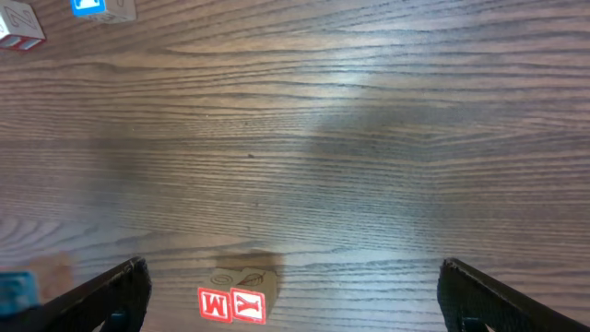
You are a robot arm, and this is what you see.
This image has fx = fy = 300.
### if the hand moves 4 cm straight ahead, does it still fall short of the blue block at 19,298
yes

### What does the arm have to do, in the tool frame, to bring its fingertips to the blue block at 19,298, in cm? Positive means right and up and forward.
[-17.4, -8.5, 6.4]

